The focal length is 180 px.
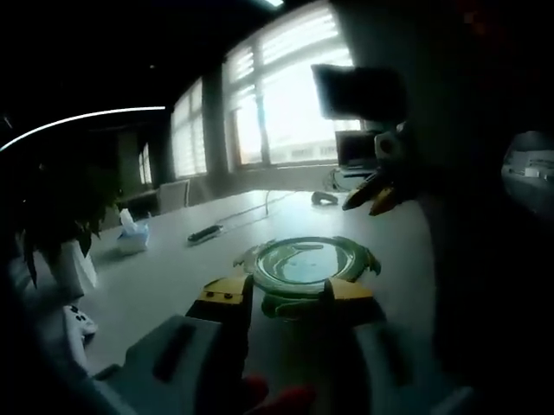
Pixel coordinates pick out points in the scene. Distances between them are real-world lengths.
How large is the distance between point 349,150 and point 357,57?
0.91 metres

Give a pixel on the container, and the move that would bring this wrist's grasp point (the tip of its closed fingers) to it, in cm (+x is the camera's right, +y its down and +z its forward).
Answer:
(305, 263), offset (3.3, 3.4, 11.0)

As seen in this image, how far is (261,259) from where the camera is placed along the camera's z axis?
9.74 inches

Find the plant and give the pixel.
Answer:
[52, 216]

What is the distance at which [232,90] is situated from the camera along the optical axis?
2.15 metres

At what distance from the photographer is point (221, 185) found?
2.57m

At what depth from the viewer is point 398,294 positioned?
0.21m

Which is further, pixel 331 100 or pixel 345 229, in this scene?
pixel 331 100

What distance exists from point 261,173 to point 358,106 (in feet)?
4.32

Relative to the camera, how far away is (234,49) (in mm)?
1956

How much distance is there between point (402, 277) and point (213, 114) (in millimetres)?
2875

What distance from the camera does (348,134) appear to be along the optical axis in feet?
3.51

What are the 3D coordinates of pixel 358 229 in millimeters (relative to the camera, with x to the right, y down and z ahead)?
(220, 84, 492)

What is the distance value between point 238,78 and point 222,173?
1.37 meters

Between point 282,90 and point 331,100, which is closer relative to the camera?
point 331,100

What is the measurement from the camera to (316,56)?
1.35 metres

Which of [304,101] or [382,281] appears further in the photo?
[304,101]

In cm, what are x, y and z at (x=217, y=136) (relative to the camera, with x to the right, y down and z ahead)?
(-93.1, -92.6, 242.8)

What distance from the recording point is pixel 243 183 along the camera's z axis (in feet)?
7.38
